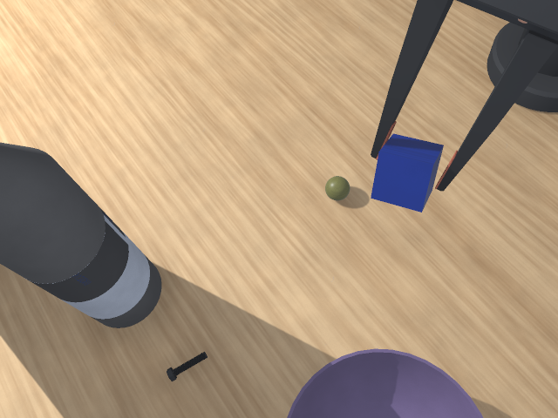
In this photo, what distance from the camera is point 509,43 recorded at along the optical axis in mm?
639

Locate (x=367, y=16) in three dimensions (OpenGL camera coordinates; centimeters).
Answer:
(13.2, 28.7, -73.9)

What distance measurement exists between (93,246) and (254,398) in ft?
0.744

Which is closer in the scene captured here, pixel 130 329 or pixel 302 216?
pixel 130 329

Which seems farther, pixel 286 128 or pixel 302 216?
pixel 286 128

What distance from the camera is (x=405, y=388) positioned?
0.479 metres

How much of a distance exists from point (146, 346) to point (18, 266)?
0.660ft

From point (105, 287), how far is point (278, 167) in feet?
0.869

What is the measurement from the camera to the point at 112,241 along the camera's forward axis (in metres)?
0.454

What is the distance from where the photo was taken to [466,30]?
0.704 metres

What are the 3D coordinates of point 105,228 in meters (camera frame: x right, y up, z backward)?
(-0.155, -0.017, -0.442)

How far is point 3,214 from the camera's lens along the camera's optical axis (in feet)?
1.130

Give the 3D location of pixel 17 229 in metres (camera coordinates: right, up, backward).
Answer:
(-0.186, -0.015, -0.353)

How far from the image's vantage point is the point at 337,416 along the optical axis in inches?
19.07

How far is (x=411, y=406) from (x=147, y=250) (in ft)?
1.124

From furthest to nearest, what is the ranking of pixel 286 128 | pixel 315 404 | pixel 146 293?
pixel 286 128 → pixel 146 293 → pixel 315 404

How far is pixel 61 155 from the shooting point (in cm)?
68.6

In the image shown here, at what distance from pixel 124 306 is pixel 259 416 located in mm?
178

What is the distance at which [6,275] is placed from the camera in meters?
0.609

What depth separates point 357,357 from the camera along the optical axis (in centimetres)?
46.8

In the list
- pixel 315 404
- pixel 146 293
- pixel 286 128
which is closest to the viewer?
pixel 315 404

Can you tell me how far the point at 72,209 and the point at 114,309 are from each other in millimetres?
159
